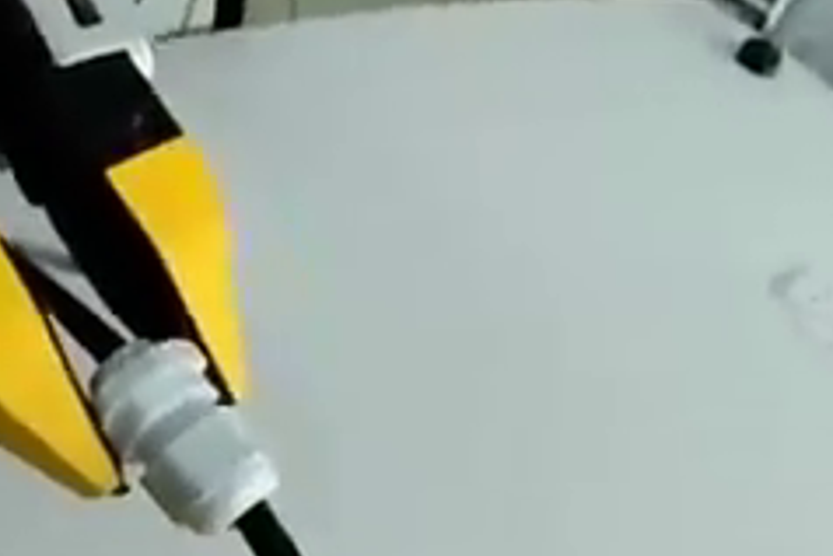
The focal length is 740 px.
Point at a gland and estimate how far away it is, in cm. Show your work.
Position in the image: (183, 431)
Edges: (119, 348), (240, 524)
Apparent size = √((240 − 119)² + (524 − 348)²) = 214 px
True size ≈ 3.3 cm
Depth = focal length × true size / apparent size = 740 × 3.3 / 214 = 11.4 cm
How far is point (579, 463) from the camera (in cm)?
34.7
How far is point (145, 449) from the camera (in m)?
0.108
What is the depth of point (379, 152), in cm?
51.2
